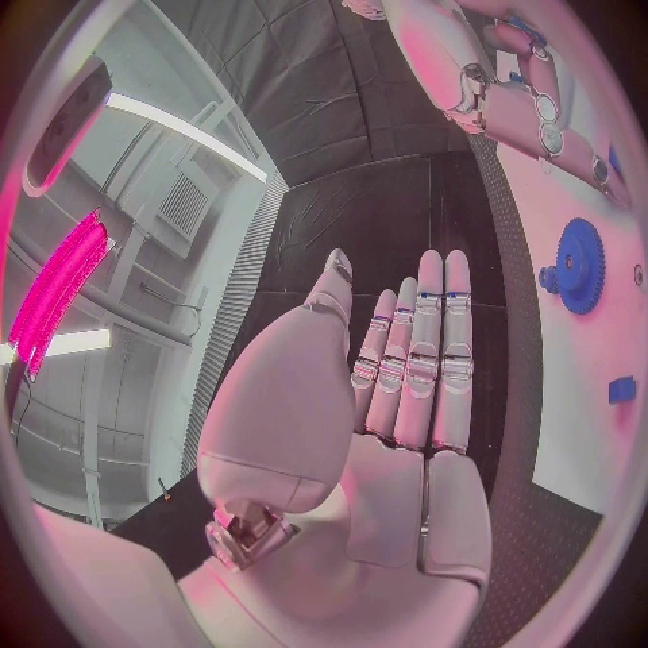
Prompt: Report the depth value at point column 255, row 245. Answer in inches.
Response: roughly 53 in

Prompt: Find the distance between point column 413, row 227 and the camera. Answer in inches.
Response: roughly 29 in

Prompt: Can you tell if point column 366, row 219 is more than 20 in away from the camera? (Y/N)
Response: Y

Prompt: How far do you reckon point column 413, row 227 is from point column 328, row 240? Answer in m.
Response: roughly 0.44 m

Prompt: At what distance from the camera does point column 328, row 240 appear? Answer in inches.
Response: roughly 37 in

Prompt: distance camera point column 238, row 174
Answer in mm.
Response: roughly 2012 mm

